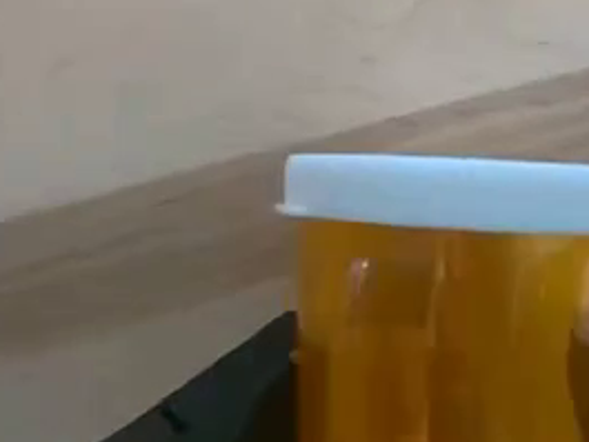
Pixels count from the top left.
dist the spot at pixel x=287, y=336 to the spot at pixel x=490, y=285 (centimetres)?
That's roughly 2.9 cm.

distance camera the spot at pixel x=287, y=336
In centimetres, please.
Roughly 9.5 cm.

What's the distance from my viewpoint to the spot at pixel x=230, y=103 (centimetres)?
The camera is 11.1 cm from the spot at pixel x=230, y=103.

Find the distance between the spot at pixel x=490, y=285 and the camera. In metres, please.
The camera is 0.078 m from the spot at pixel x=490, y=285.

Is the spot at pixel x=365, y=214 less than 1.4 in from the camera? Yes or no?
No

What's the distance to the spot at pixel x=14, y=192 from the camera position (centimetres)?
That's 11.1 cm.

